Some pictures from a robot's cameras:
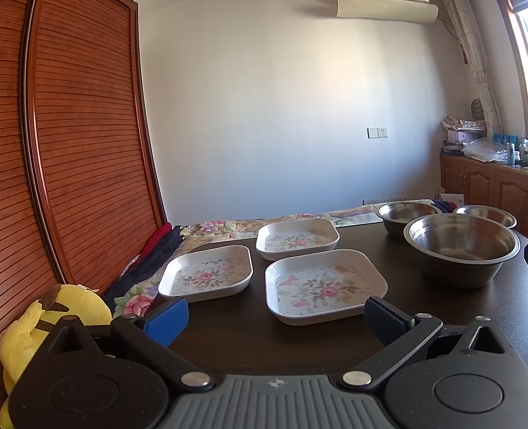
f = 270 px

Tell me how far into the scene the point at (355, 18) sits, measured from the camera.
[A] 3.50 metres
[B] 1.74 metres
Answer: [B] 1.74 metres
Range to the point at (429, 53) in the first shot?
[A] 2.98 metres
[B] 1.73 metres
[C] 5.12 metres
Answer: [B] 1.73 metres
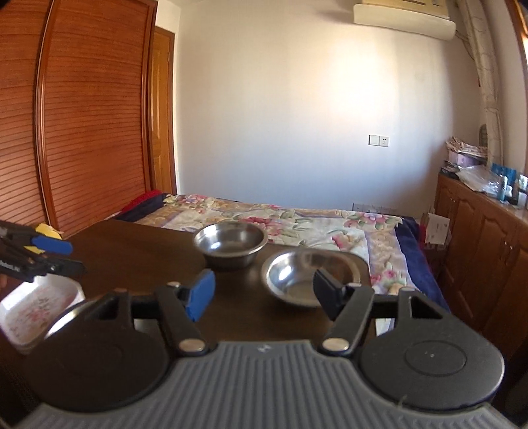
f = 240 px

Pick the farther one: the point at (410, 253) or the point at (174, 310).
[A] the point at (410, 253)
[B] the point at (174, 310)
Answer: [A] the point at (410, 253)
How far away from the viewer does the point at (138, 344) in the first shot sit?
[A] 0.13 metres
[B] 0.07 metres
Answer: [B] 0.07 metres
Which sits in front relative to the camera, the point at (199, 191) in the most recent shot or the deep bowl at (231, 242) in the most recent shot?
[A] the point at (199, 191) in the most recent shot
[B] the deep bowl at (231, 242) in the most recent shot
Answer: [B] the deep bowl at (231, 242) in the most recent shot
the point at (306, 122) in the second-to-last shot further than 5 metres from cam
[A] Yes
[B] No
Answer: [B] No
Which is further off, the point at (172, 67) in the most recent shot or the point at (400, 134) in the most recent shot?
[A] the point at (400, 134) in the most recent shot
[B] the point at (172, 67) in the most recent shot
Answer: [B] the point at (172, 67) in the most recent shot
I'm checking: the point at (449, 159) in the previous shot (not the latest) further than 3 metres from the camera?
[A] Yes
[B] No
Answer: [B] No
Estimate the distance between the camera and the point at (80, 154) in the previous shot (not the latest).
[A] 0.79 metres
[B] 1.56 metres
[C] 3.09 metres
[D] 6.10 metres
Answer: [A] 0.79 metres
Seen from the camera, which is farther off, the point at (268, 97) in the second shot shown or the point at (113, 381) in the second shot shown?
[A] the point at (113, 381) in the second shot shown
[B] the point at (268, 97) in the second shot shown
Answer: [B] the point at (268, 97) in the second shot shown
